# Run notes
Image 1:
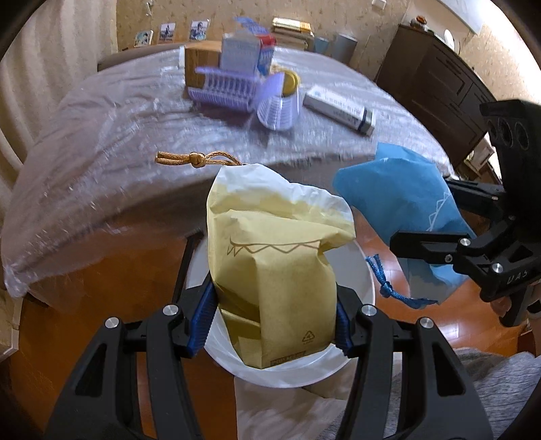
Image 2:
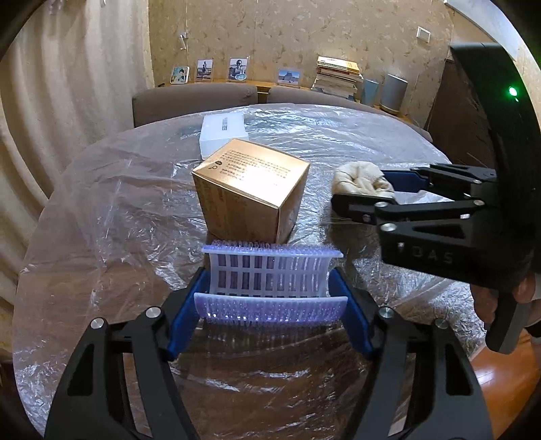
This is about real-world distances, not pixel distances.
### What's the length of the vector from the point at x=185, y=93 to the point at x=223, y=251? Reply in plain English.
It comes to 124.9 cm.

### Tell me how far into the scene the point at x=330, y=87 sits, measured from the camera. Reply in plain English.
Approximately 92.4 cm.

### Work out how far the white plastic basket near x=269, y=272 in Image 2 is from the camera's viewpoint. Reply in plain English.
Its depth is about 10.3 cm.

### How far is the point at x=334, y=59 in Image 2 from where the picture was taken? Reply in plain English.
Close to 86.6 cm.

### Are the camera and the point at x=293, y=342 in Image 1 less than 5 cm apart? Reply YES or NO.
NO

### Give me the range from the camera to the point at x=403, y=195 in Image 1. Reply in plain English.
Approximately 10.9 cm.

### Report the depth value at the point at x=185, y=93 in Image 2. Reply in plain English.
About 97.8 cm.

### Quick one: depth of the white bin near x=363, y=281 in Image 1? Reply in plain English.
28.4 cm, roughly.

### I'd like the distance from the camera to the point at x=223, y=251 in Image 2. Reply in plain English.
It's 9.7 cm away.

